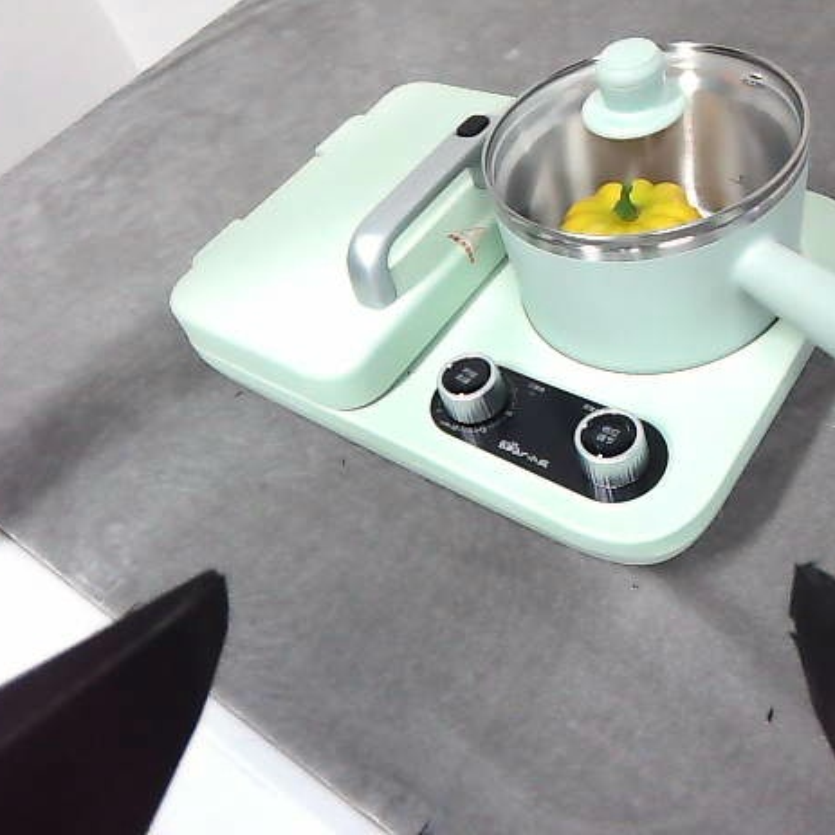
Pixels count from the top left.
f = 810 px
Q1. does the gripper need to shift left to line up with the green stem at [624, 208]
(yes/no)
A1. No.

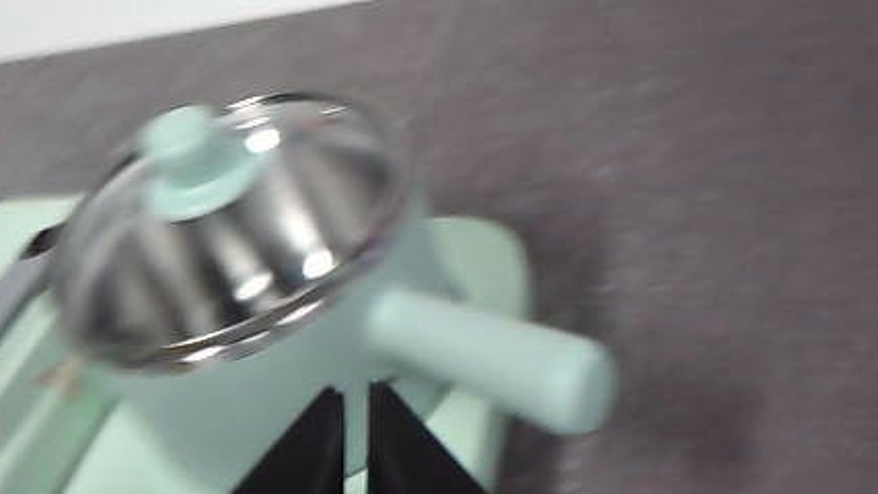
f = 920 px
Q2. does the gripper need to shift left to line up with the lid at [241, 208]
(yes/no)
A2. Yes.

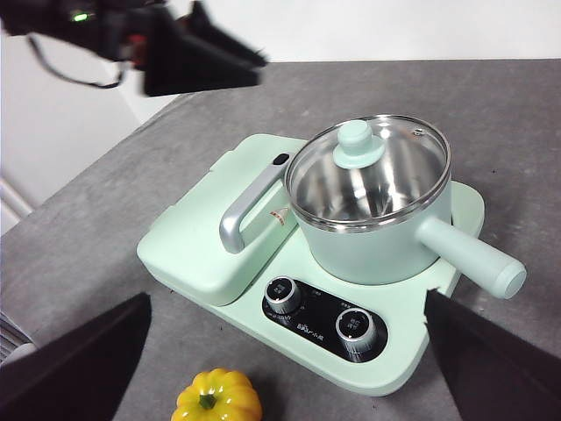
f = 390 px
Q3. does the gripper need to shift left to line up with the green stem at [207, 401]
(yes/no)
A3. Yes.

